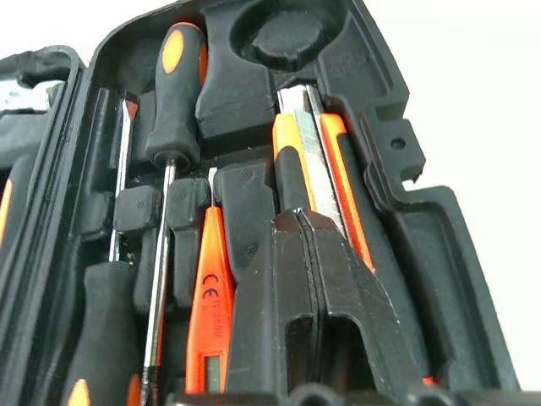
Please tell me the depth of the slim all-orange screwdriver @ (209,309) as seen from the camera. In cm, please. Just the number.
10.6
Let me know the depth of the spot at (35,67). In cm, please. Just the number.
19.9
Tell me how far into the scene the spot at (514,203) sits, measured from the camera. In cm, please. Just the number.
11.9
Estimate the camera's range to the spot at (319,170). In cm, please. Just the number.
12.3
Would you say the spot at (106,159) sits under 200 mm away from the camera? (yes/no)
Yes
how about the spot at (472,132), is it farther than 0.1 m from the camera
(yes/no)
Yes
